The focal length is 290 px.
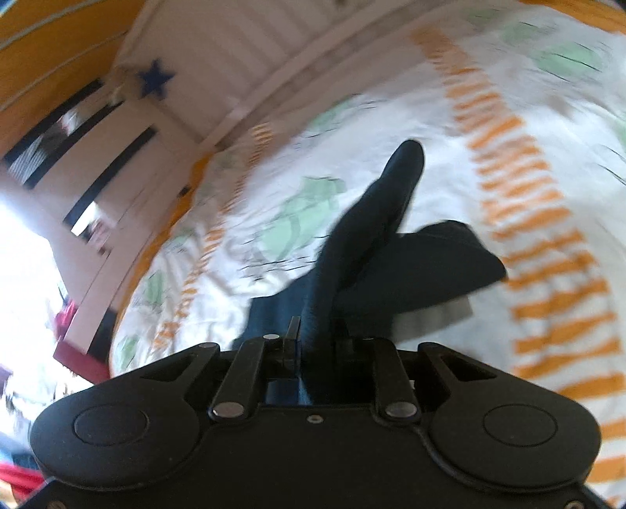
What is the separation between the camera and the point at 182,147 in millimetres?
1373

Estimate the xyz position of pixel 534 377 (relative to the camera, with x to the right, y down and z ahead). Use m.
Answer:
(0.158, 0.087, 0.154)

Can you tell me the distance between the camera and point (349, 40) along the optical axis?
0.906 metres

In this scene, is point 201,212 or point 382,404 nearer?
point 382,404

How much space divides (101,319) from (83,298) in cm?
11.1

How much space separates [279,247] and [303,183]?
7.50 inches

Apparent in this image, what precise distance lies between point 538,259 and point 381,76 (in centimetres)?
78.6

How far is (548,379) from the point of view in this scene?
144 mm

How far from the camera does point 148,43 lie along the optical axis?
0.978m

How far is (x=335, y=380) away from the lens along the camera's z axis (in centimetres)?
10.2

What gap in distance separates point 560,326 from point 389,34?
1.098 meters

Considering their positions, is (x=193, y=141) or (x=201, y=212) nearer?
(x=201, y=212)

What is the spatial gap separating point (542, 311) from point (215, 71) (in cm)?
146.7

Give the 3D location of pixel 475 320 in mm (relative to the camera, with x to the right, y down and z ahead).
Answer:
(137, 54, 219)

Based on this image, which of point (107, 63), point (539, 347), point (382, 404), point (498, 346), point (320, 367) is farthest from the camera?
point (107, 63)

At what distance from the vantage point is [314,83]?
106.5 centimetres

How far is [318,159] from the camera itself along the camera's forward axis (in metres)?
0.676

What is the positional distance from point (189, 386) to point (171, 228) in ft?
4.090

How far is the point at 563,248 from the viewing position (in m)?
0.186

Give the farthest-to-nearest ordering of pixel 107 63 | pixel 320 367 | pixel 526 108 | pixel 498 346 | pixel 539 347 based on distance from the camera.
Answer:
pixel 107 63 > pixel 526 108 > pixel 498 346 > pixel 539 347 > pixel 320 367

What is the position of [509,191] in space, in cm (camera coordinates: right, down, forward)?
(21.4, -7.3, 26.4)

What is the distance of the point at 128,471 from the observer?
33mm

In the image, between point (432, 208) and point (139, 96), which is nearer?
point (432, 208)
